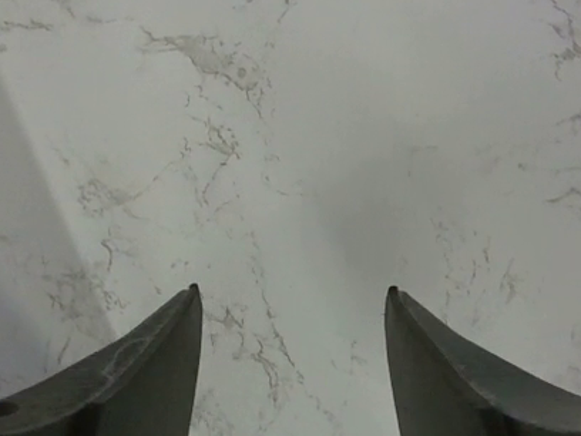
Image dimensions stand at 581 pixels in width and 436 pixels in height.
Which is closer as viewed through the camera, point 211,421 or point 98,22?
point 211,421

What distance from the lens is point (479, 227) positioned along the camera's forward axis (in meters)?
0.214

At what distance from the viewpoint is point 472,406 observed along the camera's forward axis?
0.248 feet

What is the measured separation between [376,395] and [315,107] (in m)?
0.121

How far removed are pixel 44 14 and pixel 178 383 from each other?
242 mm

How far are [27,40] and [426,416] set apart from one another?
27.8 centimetres

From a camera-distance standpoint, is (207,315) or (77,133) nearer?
(207,315)

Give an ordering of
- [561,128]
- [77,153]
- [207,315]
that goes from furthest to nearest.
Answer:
[77,153] > [207,315] > [561,128]

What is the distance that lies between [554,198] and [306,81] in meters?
0.112

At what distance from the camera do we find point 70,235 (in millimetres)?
263

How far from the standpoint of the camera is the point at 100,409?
76 mm

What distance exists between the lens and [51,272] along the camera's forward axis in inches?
10.33

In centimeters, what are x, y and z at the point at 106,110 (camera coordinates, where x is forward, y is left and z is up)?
(26.9, 8.8, 5.2)

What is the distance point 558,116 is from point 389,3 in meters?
0.085

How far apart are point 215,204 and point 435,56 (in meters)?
0.112

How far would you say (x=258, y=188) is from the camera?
241mm

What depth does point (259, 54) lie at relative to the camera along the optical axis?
0.251 m

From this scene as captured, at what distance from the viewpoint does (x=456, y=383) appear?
0.279 ft

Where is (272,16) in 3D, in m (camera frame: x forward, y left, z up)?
(0.253, 0.008, 0.091)

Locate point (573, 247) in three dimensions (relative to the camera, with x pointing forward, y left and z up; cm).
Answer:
(20.4, -10.5, -1.1)

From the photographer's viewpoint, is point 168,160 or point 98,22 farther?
point 98,22

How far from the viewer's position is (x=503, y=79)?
0.723ft

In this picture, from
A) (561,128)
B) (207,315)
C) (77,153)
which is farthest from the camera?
(77,153)
